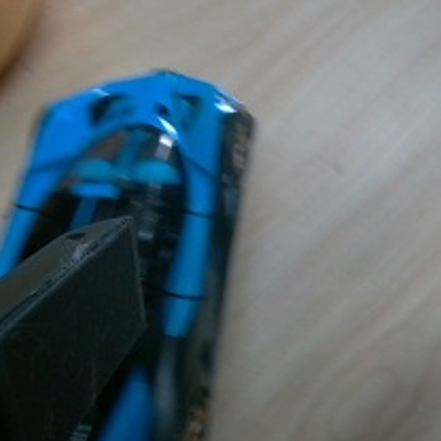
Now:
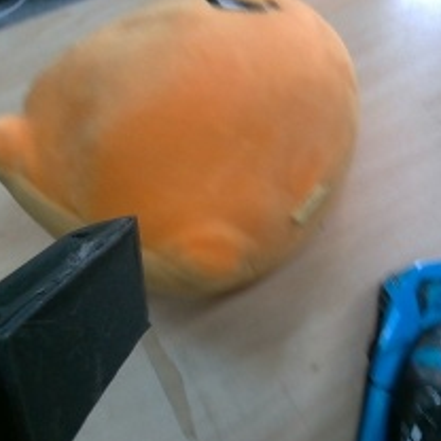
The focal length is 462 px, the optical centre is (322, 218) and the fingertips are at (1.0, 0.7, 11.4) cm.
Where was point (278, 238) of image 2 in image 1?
out of view
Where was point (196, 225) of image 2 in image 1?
out of view
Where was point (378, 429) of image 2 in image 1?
[15, 248]
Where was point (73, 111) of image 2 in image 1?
out of view
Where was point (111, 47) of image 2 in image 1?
out of view
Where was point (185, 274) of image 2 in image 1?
out of view
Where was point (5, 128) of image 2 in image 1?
out of view
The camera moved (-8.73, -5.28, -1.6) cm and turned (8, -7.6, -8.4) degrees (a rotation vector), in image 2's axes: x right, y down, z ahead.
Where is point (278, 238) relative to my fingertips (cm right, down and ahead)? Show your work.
Match in image 1: out of view, so can't triangulate
Depth by eye ≈ 17.6 cm
Right of the camera = (x - centre x) * depth / focal length = (278 - 322) * 17.6 / 462 = -1.7 cm
Down from the camera = (y - centre y) * depth / focal length = (238 - 218) * 17.6 / 462 = 0.8 cm
From the fingertips = (right, down, depth) - fingertips = (-1.7, 0.8, 17.6) - (1.0, 0.7, 11.4) = (-2.7, 0.1, 6.2) cm
Would the fingertips close on that exact spot? no
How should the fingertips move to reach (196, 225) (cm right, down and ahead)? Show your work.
Match in image 1: out of view, so can't triangulate
Depth by eye ≈ 16.1 cm
Right of the camera = (x - centre x) * depth / focal length = (196 - 322) * 16.1 / 462 = -4.4 cm
Down from the camera = (y - centre y) * depth / focal length = (225 - 218) * 16.1 / 462 = 0.2 cm
From the fingertips = (right, down, depth) - fingertips = (-4.4, 0.2, 16.1) - (1.0, 0.7, 11.4) = (-5.4, -0.5, 4.7) cm
Would the fingertips close on that exact spot? no
